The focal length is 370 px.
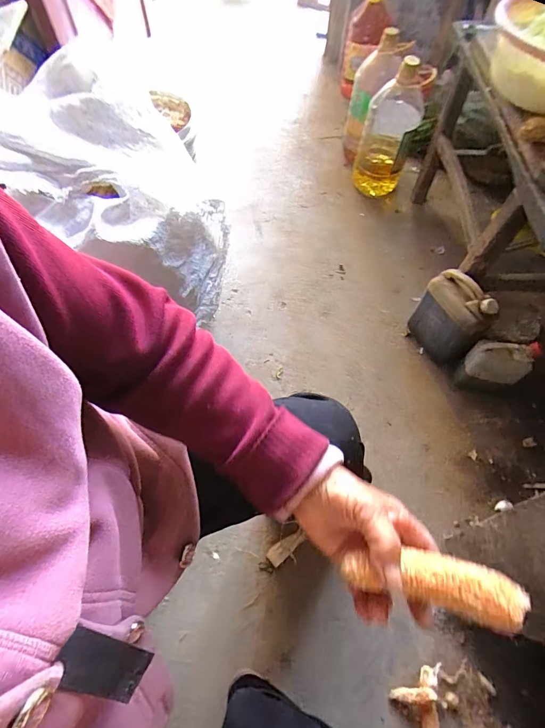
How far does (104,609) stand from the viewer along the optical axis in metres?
0.254

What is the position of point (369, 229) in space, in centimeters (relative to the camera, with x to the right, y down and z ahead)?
(31.8, -44.2, 120.3)

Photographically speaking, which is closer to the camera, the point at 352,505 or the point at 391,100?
the point at 352,505

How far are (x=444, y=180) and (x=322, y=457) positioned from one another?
4.105 feet

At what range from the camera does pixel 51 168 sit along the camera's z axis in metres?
0.566

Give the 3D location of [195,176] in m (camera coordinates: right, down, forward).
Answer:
(-0.165, -0.398, 0.778)

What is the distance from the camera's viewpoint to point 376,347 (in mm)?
1003

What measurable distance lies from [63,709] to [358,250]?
3.820 feet

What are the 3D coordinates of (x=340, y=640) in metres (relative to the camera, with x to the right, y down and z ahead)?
(0.125, 0.505, 0.670)

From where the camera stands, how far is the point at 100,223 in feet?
1.762

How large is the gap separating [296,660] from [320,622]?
0.072 meters

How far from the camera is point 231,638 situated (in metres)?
0.674

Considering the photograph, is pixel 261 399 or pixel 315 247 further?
pixel 315 247

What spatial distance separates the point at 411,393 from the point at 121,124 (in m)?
0.833

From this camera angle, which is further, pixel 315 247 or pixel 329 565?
pixel 315 247

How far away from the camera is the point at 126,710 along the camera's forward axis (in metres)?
0.285

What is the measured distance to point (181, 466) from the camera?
360 mm

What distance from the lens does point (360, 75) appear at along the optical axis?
1.317m

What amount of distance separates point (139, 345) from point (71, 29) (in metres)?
1.403

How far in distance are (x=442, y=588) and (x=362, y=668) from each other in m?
0.580

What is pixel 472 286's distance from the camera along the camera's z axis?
80.9cm

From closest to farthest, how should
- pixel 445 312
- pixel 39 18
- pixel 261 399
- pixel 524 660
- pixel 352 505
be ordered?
pixel 352 505 < pixel 261 399 < pixel 524 660 < pixel 445 312 < pixel 39 18

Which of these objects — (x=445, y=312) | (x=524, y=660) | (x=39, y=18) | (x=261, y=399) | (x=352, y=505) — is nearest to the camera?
(x=352, y=505)
